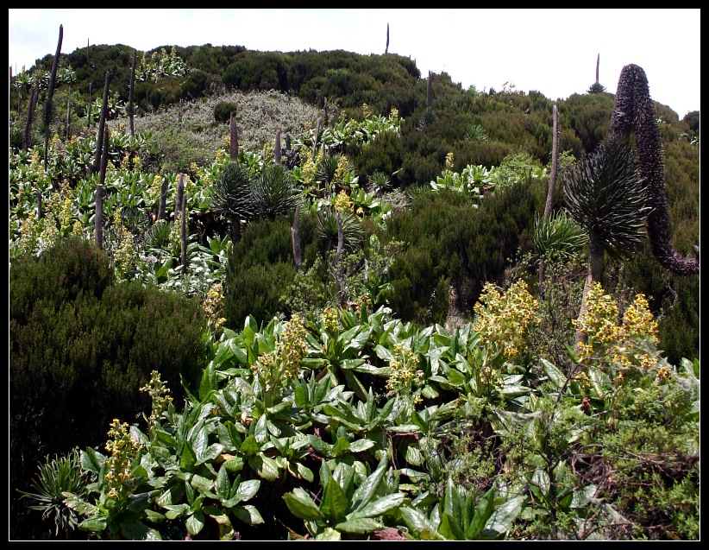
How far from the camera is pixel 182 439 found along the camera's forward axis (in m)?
3.38

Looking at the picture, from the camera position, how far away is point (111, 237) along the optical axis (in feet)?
28.7

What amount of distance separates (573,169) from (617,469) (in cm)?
303

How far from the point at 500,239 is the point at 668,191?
11.4 feet

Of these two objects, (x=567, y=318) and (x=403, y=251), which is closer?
(x=567, y=318)

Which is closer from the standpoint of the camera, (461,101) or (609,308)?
(609,308)

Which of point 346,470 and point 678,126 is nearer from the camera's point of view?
point 346,470

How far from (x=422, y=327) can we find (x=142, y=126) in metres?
17.2

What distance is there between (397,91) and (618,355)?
1817cm

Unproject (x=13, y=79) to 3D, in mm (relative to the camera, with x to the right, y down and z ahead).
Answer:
(-15194, -8720, 23750)

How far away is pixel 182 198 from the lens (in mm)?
7742

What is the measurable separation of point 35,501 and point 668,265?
5.40 m

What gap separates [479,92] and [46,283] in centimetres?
2003

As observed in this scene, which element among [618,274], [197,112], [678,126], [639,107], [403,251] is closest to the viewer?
[639,107]

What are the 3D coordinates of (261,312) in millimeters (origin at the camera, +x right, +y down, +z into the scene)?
(-1070, 428, 6152)

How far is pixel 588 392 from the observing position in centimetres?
373

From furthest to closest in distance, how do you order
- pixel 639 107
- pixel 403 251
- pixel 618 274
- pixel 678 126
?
pixel 678 126 > pixel 403 251 > pixel 618 274 > pixel 639 107

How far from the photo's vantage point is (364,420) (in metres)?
3.64

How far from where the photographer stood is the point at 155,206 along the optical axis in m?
10.4

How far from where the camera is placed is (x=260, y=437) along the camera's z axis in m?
3.44

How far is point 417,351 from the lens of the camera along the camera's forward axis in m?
4.29

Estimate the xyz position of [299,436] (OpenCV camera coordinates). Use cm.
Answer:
(-37, 109, 359)

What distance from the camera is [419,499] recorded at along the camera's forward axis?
3.13 m
